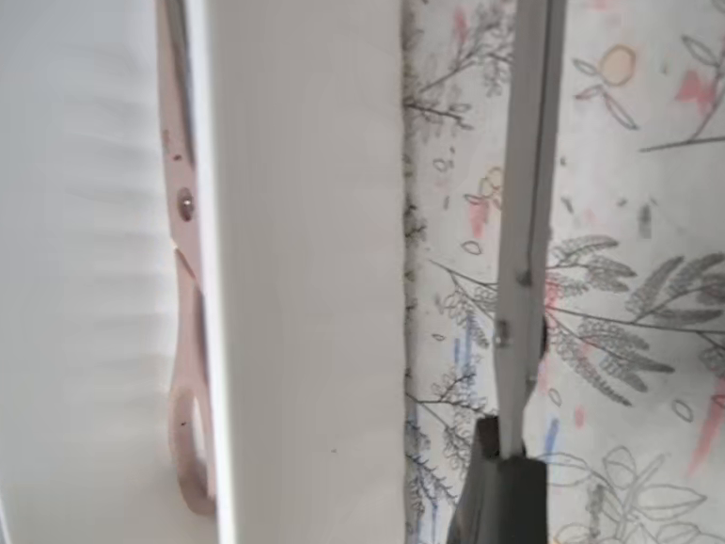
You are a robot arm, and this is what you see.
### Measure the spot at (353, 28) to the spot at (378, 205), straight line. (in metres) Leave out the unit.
0.039

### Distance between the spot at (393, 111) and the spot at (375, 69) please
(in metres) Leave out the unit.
0.011

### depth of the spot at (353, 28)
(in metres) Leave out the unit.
0.167

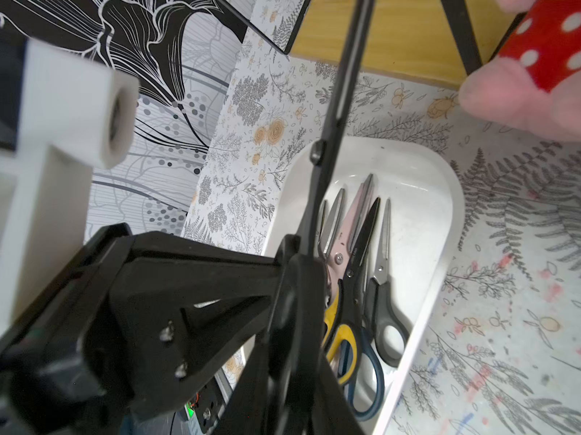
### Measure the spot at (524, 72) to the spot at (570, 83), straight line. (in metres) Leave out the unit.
0.028

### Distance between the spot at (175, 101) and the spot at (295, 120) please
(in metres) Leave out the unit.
0.339

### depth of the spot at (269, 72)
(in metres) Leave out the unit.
0.430

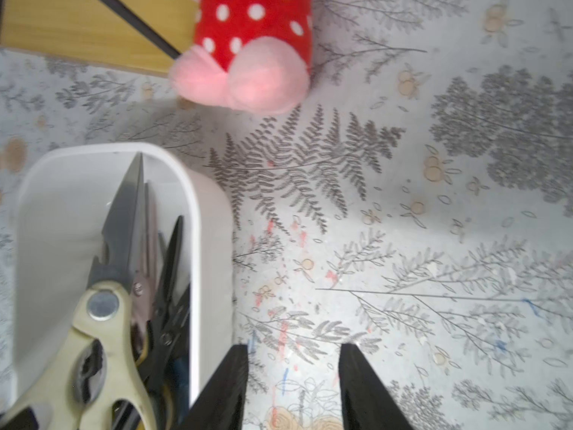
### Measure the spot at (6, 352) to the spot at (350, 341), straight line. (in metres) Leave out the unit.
0.398

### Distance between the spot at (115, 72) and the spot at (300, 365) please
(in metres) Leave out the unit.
0.308

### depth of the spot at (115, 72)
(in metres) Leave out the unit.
0.256

